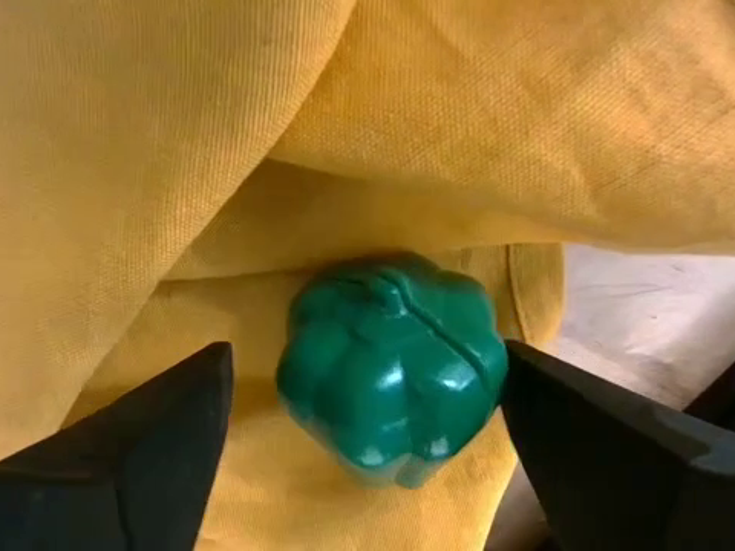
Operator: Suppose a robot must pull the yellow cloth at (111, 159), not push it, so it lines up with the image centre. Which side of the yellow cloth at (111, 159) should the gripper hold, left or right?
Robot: right
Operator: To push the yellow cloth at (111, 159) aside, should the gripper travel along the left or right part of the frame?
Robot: left
